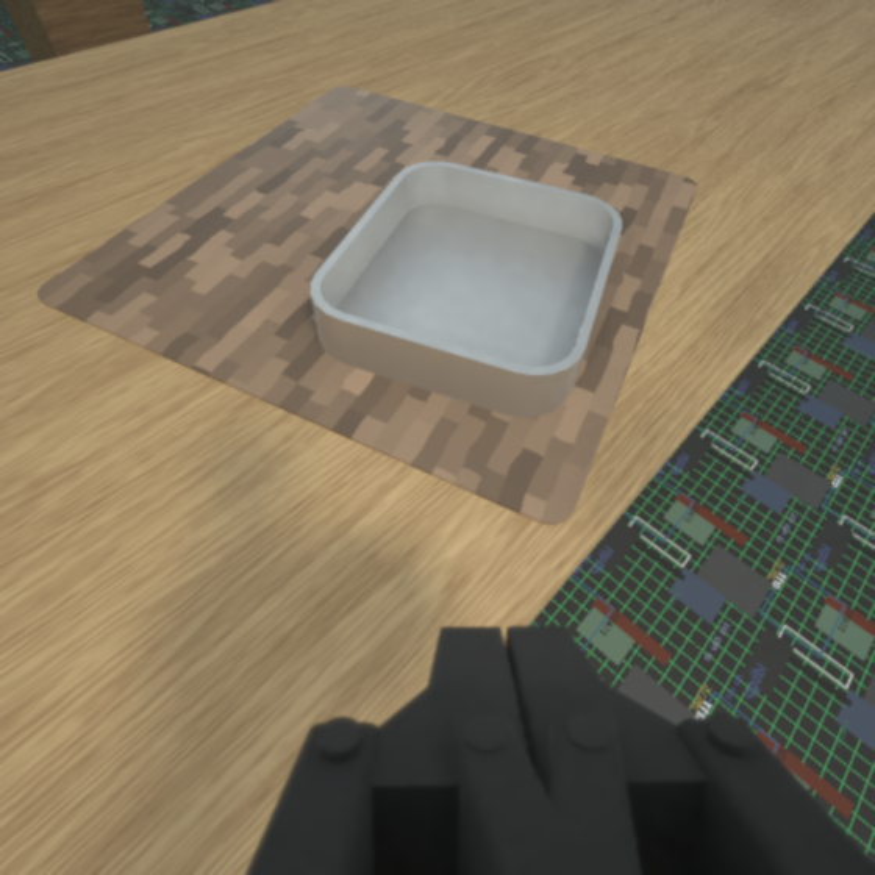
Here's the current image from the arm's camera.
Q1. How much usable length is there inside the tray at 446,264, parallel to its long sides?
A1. 160 mm

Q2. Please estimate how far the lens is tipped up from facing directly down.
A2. 36°

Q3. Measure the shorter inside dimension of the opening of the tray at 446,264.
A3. 139 mm

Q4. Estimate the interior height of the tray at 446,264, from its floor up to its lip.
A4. 28 mm

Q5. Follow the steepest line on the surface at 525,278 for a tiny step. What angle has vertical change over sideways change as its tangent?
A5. 0°

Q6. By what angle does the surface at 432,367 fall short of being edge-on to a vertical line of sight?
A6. 0°

